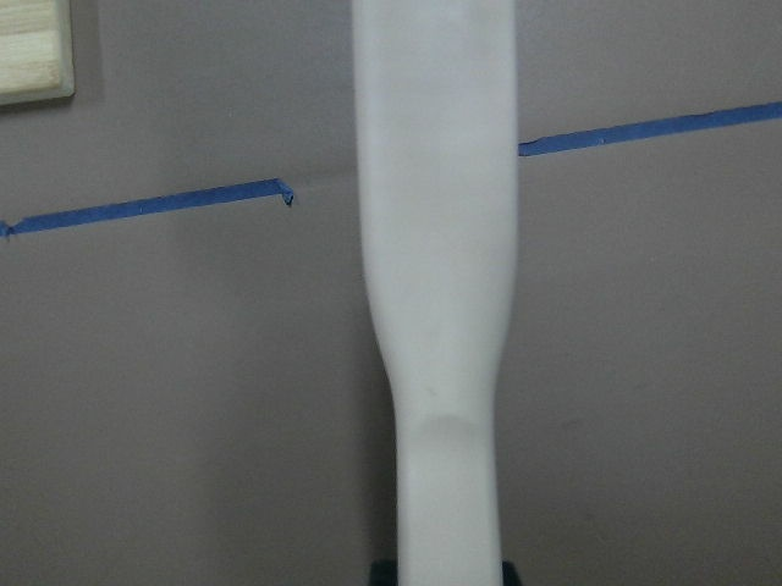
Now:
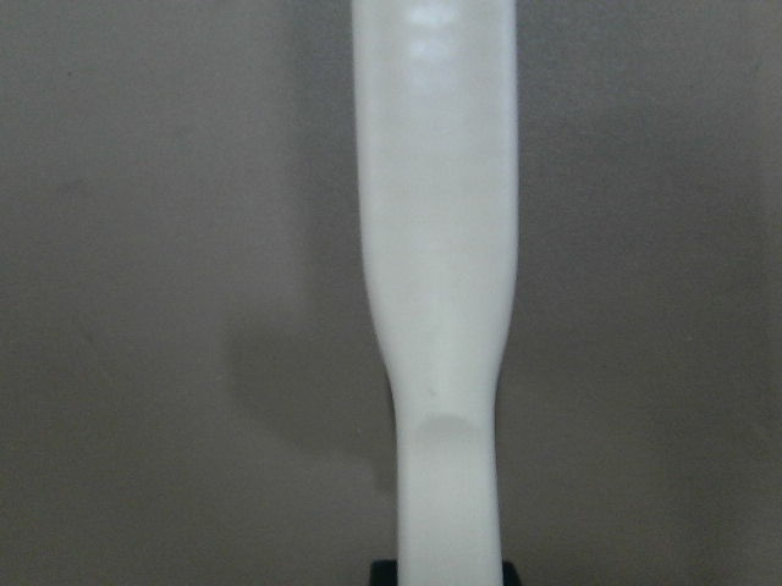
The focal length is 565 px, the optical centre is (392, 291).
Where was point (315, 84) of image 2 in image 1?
[723, 356]
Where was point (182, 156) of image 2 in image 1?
[643, 402]
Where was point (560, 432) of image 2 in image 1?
out of view
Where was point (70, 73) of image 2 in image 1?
[566, 356]
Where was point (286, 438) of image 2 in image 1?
[722, 568]
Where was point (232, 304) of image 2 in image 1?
[681, 488]
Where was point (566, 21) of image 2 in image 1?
out of view
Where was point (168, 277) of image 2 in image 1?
[639, 475]
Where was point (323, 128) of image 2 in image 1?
[729, 380]
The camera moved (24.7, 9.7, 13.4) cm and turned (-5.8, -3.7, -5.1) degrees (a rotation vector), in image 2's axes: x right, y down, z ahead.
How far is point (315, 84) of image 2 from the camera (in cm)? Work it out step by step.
In image 1: (723, 356)
Lens distortion: small
With the camera's turn undone = (723, 356) rotated by (5.8, 3.7, 5.1) degrees = (766, 332)
Disparity in x = 766 - 315 = 451 px
Pixels from centre = 766 - 392 = 374 px
Depth = (focal length * move right - pixels from centre * move ahead) / disparity = (565 * 24.7 - 374 * 13.4) / 451 = (13955.5 - 5011.6) / 451 = 8943.9 / 451 = 19.8 cm
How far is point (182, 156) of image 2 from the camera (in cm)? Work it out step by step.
In image 1: (643, 402)
Lens distortion: small
With the camera's turn undone = (643, 402) rotated by (5.8, 3.7, 5.1) degrees = (675, 370)
Disparity in x = 675 - 182 = 493 px
Pixels from centre = 675 - 392 = 283 px
Depth = (focal length * move right - pixels from centre * move ahead) / disparity = (565 * 24.7 - 283 * 13.4) / 493 = (13955.5 - 3792.2) / 493 = 10163.3 / 493 = 20.6 cm
